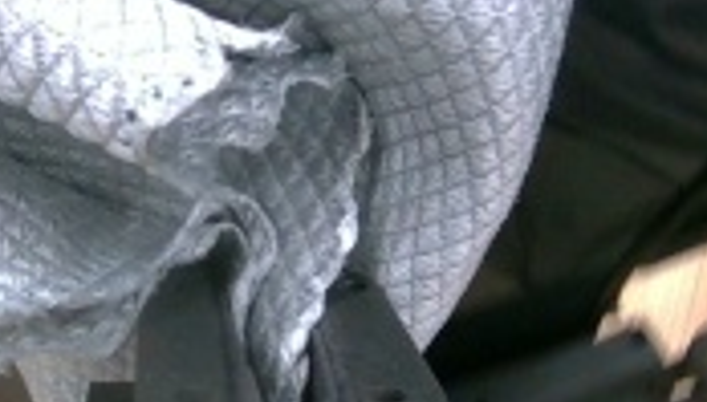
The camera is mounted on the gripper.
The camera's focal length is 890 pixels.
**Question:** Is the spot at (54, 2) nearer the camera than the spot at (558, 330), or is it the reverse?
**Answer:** the spot at (54, 2)

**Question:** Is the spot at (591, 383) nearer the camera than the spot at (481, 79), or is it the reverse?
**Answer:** the spot at (481, 79)

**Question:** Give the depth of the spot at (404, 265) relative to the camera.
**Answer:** 0.097 metres

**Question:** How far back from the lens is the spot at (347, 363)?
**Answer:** 0.080 metres

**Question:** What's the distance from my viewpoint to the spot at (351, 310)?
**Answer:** 0.090 metres

